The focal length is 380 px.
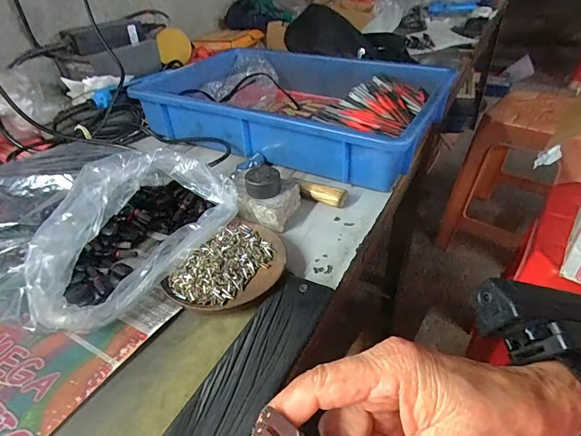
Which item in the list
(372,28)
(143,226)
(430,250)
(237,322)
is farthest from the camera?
(430,250)

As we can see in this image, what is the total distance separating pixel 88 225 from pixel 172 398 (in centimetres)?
18.9

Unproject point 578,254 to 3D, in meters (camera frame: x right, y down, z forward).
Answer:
(0.373, 0.048, 0.489)

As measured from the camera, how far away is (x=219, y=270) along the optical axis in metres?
0.34

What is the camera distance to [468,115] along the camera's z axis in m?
2.07

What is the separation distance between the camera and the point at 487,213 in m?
1.51

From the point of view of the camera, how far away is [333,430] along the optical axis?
0.597 ft

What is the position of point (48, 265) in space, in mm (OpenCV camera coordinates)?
(-198, 39, 309)

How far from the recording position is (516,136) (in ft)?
3.50

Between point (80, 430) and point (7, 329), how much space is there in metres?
0.13

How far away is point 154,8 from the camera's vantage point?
81.3 cm

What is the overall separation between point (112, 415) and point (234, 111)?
35.9cm

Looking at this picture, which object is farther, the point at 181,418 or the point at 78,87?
the point at 78,87

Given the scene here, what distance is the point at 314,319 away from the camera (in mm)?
301

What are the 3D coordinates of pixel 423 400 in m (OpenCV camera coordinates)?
(0.059, 0.081, 0.167)

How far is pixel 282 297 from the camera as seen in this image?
321mm

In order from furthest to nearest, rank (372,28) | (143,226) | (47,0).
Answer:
(372,28) → (47,0) → (143,226)

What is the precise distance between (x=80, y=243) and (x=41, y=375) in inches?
4.66

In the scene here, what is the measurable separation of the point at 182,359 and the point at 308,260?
0.480 feet

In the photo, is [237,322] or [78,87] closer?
[237,322]

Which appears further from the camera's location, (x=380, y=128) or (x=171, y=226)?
(x=380, y=128)

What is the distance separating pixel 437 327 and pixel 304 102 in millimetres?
749

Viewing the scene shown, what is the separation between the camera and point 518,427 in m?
0.16
